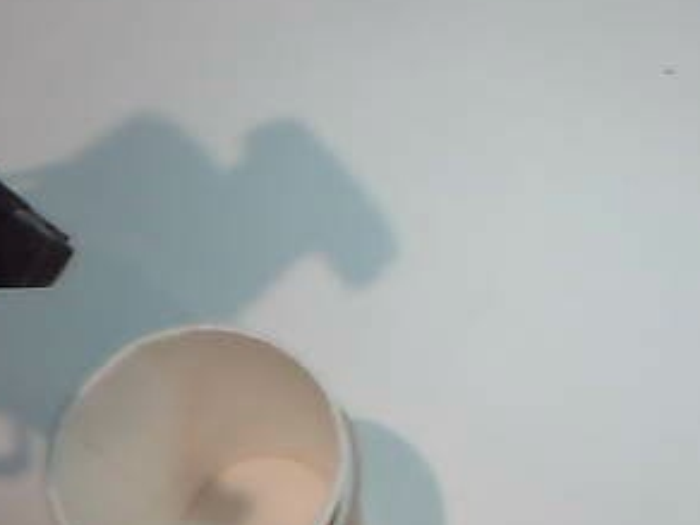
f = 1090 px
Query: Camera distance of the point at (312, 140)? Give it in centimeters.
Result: 45.3 cm
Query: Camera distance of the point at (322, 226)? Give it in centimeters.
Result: 43.5 cm
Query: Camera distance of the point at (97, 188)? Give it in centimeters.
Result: 45.7 cm
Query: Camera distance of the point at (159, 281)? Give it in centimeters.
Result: 43.3 cm
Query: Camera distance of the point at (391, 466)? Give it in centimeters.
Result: 38.6 cm
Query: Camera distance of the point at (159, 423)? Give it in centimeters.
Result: 31.9 cm
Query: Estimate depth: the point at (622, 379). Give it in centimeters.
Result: 38.8 cm
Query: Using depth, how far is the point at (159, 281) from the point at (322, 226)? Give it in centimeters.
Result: 6.7 cm
